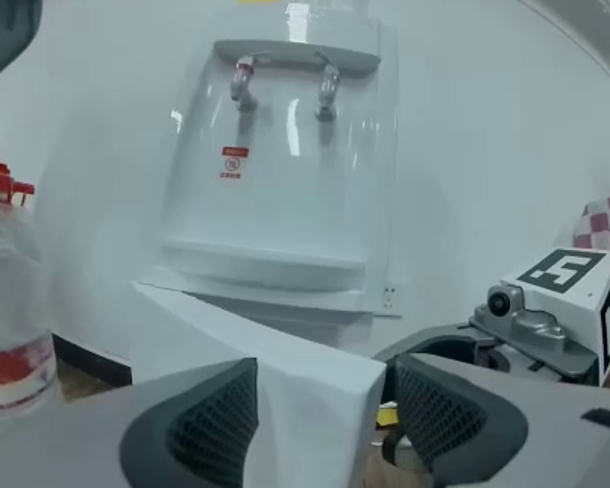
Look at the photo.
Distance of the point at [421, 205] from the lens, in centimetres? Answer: 53.0 cm
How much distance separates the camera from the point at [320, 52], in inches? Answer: 10.2 in
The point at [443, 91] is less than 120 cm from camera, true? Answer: Yep
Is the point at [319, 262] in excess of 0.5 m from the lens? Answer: Nope
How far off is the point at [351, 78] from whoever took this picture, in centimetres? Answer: 26.7 cm
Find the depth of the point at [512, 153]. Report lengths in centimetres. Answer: 54.0 cm
